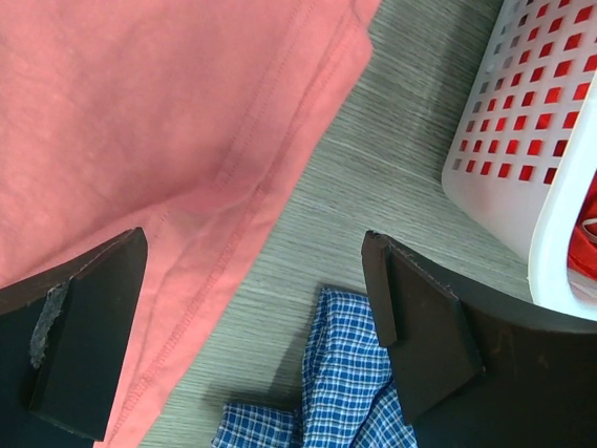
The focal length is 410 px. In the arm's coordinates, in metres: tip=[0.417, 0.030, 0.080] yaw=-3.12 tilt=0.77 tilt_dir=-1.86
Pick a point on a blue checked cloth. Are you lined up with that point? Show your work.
Blue checked cloth: pixel (350, 408)
Going straight down, the gripper lands at: (222, 213)
Gap right in the picture ≈ 0.067 m
Gap up in the picture ≈ -0.108 m
Picture right, in the arm's axes = (cos(yaw), sin(yaw)) = (cos(-3.12), sin(-3.12)) = (-1.000, -0.022)
Picture up, in the arm's axes = (-sin(yaw), cos(yaw)) = (0.022, -1.000)
Move = gap right × picture right + gap up × picture up = 0.067 × (-1.000, -0.022) + (-0.108) × (0.022, -1.000) = (-0.069, 0.107) m
New position = tip + move = (0.417, 0.030) + (-0.069, 0.107) = (0.348, 0.137) m
Length of the move = √((-0.069)² + 0.107²) = 0.127 m
Lined up (within 0.02 m)? 0.127 ≥ 0.02, so no
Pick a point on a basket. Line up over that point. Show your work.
Basket: pixel (520, 165)
Going straight down, the gripper lands at: (222, 213)
Gap right in the picture ≈ 0.110 m
Gap up in the picture ≈ 0.028 m
Picture right, in the arm's axes = (cos(yaw), sin(yaw)) = (cos(-3.12), sin(-3.12)) = (-1.000, -0.022)
Picture up, in the arm's axes = (-sin(yaw), cos(yaw)) = (0.022, -1.000)
Move = gap right × picture right + gap up × picture up = 0.110 × (-1.000, -0.022) + 0.028 × (0.022, -1.000) = (-0.109, -0.030) m
New position = tip + move = (0.417, 0.030) + (-0.109, -0.030) = (0.308, 0.000) m
Length of the move = √((-0.109)² + (-0.030)²) = 0.113 m
Already lined up (within 0.02 m)? 0.113 ≥ 0.02, so no
